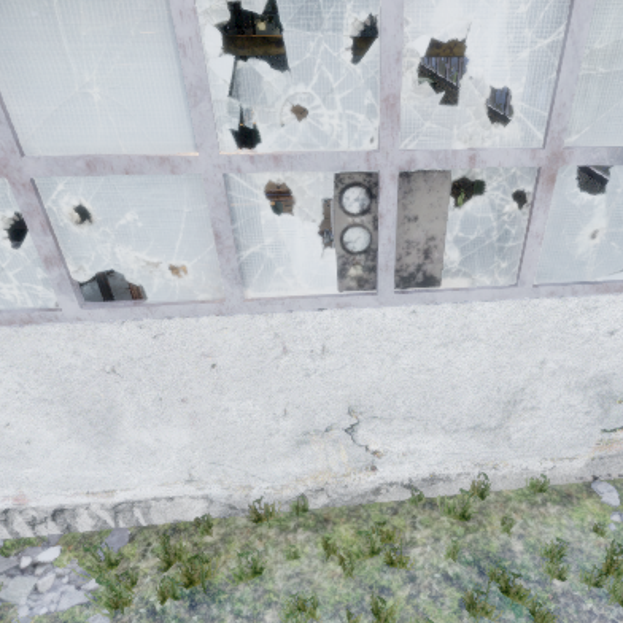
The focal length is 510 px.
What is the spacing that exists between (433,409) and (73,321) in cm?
341

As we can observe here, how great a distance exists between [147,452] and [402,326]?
2.91 metres

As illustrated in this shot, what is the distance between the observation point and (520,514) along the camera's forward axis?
5.52 meters

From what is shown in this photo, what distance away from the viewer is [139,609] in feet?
16.5

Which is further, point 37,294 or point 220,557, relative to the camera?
point 37,294

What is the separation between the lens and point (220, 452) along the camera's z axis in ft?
17.6

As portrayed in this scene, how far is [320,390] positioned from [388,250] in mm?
1558

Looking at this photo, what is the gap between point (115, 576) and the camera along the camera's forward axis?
515cm

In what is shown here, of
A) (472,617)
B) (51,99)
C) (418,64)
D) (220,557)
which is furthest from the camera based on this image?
(418,64)

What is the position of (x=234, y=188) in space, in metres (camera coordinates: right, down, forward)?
(-2.15, -3.56, 16.35)

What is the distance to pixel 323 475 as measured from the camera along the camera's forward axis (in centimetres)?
560

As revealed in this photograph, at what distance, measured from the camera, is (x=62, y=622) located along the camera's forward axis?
500cm

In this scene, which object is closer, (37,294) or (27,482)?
(27,482)

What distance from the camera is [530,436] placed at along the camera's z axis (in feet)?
17.7

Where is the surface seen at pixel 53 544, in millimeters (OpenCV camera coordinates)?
(-2814, 2614, 5800)

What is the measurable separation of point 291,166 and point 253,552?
403 centimetres

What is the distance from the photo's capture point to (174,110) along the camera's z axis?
920cm

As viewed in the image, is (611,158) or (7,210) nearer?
(611,158)

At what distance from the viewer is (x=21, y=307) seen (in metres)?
4.64

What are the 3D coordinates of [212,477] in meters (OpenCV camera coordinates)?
(-1.05, 1.84, 5.55)

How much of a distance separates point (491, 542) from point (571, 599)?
3.19 feet

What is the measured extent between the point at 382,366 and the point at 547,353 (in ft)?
5.52

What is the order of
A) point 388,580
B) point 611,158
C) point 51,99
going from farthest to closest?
point 51,99 → point 388,580 → point 611,158
